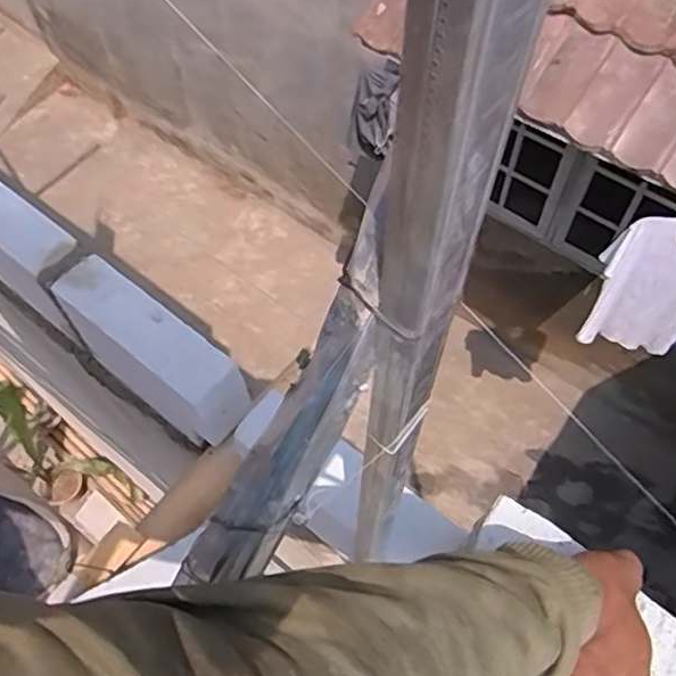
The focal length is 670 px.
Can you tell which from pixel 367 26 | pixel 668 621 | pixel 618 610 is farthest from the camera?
pixel 367 26

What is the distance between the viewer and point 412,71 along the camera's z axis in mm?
141

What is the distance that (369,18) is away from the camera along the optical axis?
105.36 inches

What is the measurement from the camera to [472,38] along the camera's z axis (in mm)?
127

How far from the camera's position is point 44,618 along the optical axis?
18.2cm

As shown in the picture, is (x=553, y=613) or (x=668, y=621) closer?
(x=553, y=613)

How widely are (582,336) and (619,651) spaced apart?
8.308 feet

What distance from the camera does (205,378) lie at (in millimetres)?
803

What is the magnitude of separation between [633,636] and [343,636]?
0.920ft

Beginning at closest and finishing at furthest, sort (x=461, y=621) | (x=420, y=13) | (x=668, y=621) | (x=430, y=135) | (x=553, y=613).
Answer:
(x=420, y=13), (x=430, y=135), (x=461, y=621), (x=553, y=613), (x=668, y=621)

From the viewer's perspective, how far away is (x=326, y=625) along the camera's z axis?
10.09 inches

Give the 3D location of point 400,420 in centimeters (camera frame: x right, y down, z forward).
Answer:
(2.7, 3.7, 29.4)

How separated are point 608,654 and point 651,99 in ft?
7.50

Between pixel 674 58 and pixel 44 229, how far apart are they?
7.135ft

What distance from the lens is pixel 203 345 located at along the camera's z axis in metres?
0.83

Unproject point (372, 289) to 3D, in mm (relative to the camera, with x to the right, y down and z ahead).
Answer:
(12, -16, 226)

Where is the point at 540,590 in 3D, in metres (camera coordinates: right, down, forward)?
(0.108, 0.135, 0.356)

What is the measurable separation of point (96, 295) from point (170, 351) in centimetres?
13.6

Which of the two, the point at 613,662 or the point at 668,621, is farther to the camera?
the point at 668,621

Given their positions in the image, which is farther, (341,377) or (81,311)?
(81,311)

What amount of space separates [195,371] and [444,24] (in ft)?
2.33

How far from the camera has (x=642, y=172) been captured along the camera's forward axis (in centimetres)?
224.3

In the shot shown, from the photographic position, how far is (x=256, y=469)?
0.893 ft
